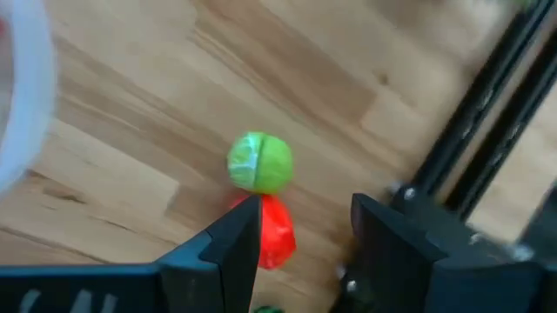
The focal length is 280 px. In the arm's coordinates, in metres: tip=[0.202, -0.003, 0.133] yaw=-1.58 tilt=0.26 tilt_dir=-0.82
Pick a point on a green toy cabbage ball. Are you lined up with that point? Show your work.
Green toy cabbage ball: at (259, 156)
Where the gripper would land: (271, 155)
Offset right in the image ≈ -0.009 m
Offset up in the image ≈ 0.001 m
Image right, in the arm's axes = (cos(yaw), sin(yaw)) = (cos(-1.58), sin(-1.58)) = (-0.009, -1.000)
Image up, in the arm's axes = (-sin(yaw), cos(yaw)) = (1.000, -0.009)
Move = offset right · image right + offset up · image up = -0.009 · (-0.009, -1.000) + 0.001 · (1.000, -0.009) = (0.001, 0.009) m
Goal = tip + move = (0.202, -0.003) + (0.001, 0.009) = (0.203, 0.006) m
Distance to move = √(0.001² + 0.009²) = 0.009 m
Lined up (within 0.02 m)? 0.009 < 0.02, so yes
